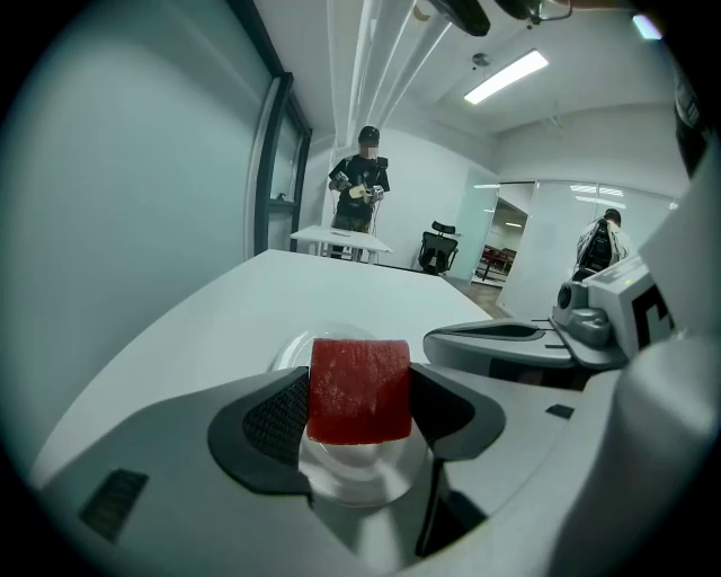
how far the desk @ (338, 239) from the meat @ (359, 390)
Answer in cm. The distance is about 101.3 cm.
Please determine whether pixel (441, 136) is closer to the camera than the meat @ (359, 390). no
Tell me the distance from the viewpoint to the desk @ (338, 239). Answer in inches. Close to 40.3 in.
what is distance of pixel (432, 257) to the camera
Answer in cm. It's about 265.5 cm away.
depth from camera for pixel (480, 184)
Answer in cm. 272.5 cm.
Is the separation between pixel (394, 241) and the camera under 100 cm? no
